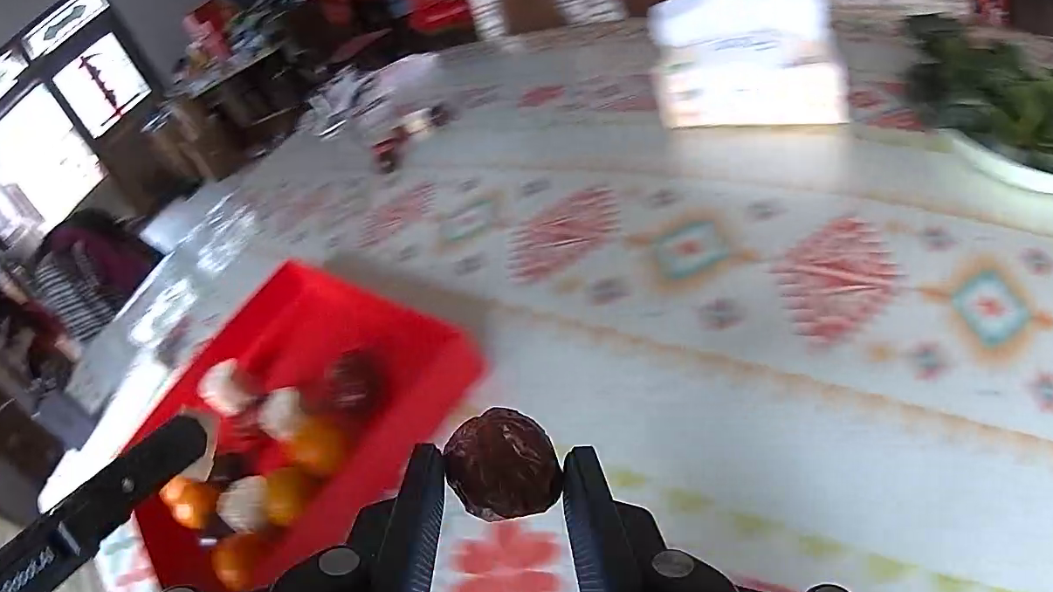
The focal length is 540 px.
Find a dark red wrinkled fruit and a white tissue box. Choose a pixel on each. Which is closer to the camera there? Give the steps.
Dark red wrinkled fruit: pixel (504, 474), depth ≈ 11.6 cm
White tissue box: pixel (751, 59), depth ≈ 32.1 cm
Comparison: 11.6 < 32.1
Closer to the camera: dark red wrinkled fruit
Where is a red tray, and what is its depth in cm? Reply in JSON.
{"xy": [367, 321], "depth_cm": 37.8}
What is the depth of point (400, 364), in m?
0.331
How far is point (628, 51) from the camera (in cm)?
54.5
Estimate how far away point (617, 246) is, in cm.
33.0
